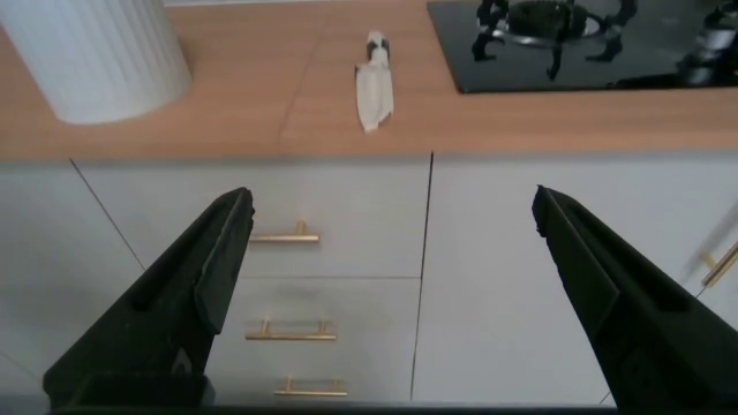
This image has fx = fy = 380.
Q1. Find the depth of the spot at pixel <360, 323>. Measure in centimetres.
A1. 64.0 cm

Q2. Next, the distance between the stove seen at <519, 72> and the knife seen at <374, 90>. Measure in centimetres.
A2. 19.2 cm

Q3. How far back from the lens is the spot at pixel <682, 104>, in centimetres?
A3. 39.7 cm

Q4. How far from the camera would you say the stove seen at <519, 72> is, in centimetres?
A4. 46.5 cm

